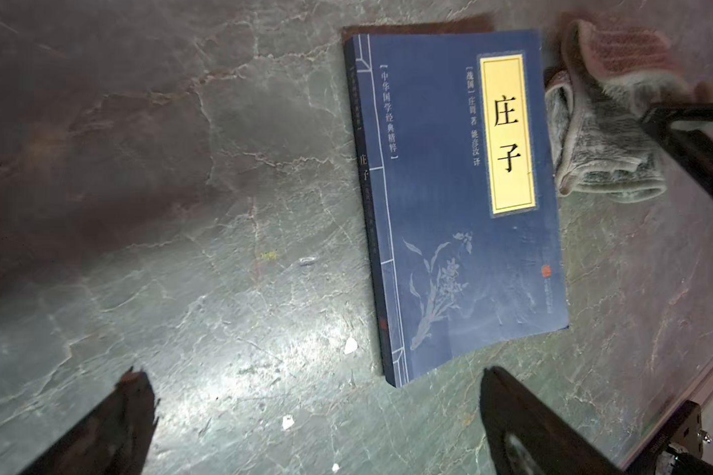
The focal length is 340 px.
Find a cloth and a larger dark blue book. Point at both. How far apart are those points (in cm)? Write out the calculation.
Cloth: pixel (619, 74), depth ≈ 24.0 cm
Larger dark blue book: pixel (453, 146), depth ≈ 21.0 cm
Offset in the image plane ≈ 14.2 cm
Depth offset = 24.0 − 21.0 = 3.0 cm
Distance = √(offset in the image plane² + depth offset²) = √(14.2² + 3.0²) = 14.5 cm
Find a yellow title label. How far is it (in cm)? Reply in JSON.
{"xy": [503, 70], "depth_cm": 22.0}
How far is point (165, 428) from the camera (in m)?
0.149
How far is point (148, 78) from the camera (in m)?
0.143
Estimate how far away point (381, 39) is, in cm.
18.4
